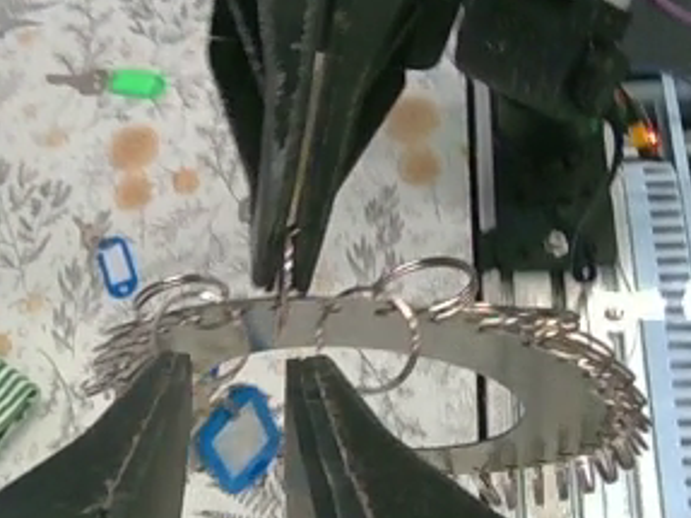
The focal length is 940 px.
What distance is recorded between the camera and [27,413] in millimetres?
591

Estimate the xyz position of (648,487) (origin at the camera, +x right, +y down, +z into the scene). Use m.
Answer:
(0.162, 0.123, 0.521)

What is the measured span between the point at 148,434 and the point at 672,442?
18.83 inches

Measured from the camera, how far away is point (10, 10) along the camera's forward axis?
30.49 inches

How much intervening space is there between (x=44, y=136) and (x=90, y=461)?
2.138 ft

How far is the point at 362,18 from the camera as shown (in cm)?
18.5

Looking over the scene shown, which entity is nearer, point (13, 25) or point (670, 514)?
point (670, 514)

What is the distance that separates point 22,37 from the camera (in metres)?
0.756

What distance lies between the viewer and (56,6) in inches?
30.21

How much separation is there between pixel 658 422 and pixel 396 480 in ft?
1.579

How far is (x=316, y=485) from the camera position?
0.098 meters

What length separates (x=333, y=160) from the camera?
0.620ft

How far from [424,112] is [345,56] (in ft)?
1.580

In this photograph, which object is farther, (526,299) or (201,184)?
(201,184)

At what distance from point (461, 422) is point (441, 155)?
18.7 centimetres

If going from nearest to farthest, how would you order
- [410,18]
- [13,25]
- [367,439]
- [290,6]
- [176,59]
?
[367,439] → [290,6] → [410,18] → [176,59] → [13,25]

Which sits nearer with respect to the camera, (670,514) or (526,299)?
(670,514)

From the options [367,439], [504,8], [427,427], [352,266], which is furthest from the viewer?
[352,266]

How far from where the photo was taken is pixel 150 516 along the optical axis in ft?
0.342

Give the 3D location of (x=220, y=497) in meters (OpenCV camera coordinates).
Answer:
(-0.075, 0.141, 0.550)

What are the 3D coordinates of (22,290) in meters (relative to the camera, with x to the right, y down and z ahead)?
(-0.226, 0.022, 0.637)

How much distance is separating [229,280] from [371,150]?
134 mm

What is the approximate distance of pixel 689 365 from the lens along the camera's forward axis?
1.803ft
